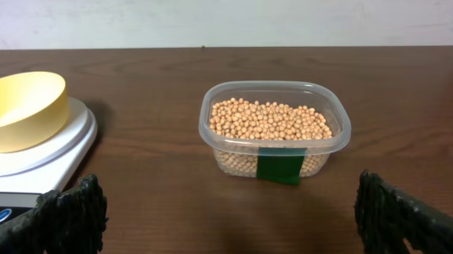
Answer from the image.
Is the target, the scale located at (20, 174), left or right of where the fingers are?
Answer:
Left.
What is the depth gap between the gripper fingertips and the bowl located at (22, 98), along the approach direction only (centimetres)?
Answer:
Approximately 23.5 cm.
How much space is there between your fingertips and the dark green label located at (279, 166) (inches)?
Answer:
The fingertips are 7.5 in from the dark green label located at (279, 166).
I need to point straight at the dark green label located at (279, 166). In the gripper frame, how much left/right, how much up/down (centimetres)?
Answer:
Aligning the claw with the dark green label located at (279, 166) in the gripper's frame takes 5.7 cm right and 9.6 cm down.
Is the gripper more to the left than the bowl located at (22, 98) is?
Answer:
No
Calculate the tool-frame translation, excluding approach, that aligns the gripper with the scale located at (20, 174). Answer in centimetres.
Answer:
The alignment correction needed for the scale located at (20, 174) in the tool frame is 22.9 cm left and 10.9 cm down.
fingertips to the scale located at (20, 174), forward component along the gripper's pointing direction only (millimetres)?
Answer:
I'd say 152 mm.
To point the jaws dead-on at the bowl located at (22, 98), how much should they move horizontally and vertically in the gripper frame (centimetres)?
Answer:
In the tool frame, pointing the fingers straight at the bowl located at (22, 98) calls for a shift of 27.0 cm left and 5.1 cm down.
